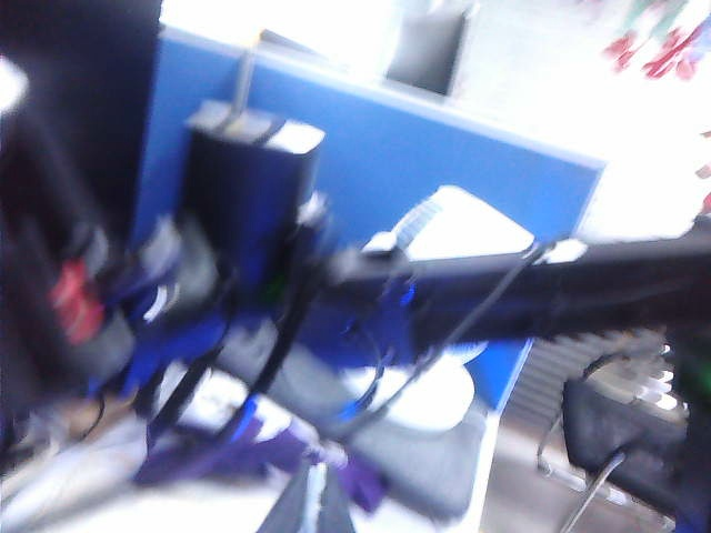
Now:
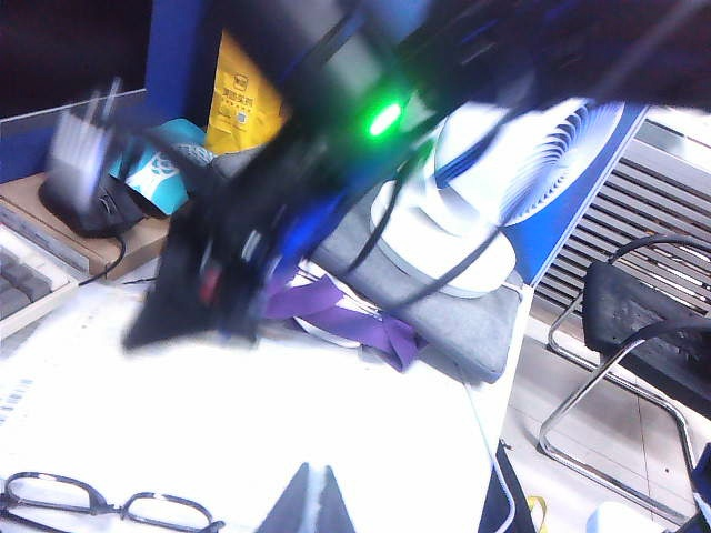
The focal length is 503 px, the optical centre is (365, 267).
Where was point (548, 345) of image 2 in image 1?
[538, 465]
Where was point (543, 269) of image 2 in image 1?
[507, 393]
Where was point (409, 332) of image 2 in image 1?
[375, 475]
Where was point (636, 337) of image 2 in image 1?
[616, 453]
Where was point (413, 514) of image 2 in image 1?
out of view
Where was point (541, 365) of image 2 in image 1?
[533, 489]
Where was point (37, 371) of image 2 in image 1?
out of view
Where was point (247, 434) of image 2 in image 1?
out of view
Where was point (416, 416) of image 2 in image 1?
out of view
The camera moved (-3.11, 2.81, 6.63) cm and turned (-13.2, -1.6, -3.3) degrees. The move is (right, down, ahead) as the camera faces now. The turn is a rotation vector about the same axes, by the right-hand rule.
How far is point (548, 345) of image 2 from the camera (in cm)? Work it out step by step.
In image 1: (538, 465)
Lens distortion: small
Without the rotation = (538, 465) rotated by (13.2, 1.6, 3.3) degrees = (535, 351)
Disparity in x = 535 − 548 = -13 px
Pixels from centre = 535 − 365 = 170 px
Depth = (focal length × move right − pixels from centre × move ahead) ÷ disparity = (503 × (-3.11) − 170 × 6.63) ÷ (-13) = (-1564.33 − 1127.1) ÷ (-13) = -2691.43 ÷ (-13) = 207.0 cm
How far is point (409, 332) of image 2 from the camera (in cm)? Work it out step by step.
In image 1: (375, 475)
Lens distortion: small
Without the rotation = (375, 475) rotated by (13.2, 1.6, 3.3) degrees = (380, 350)
Disparity in x = 380 − 409 = -29 px
Pixels from centre = 380 − 365 = 15 px
Depth = (focal length × move right − pixels from centre × move ahead) ÷ disparity = (503 × (-3.11) − 15 × 6.63) ÷ (-29) = (-1564.33 − 99.45) ÷ (-29) = -1663.78 ÷ (-29) = 57.4 cm
